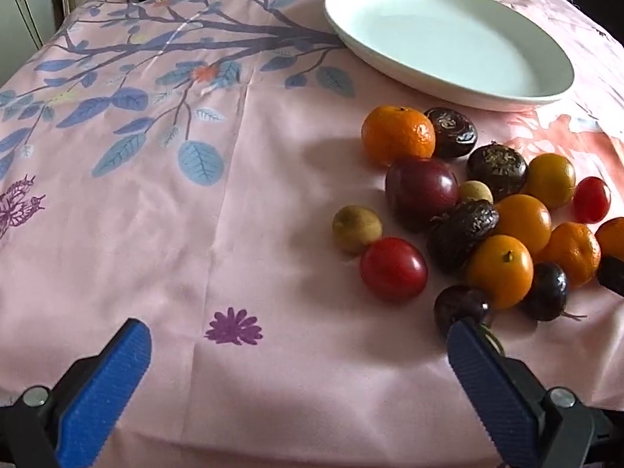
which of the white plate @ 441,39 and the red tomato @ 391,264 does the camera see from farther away The white plate
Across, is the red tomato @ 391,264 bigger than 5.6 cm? No
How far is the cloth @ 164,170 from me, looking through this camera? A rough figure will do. Roughly 0.22 m
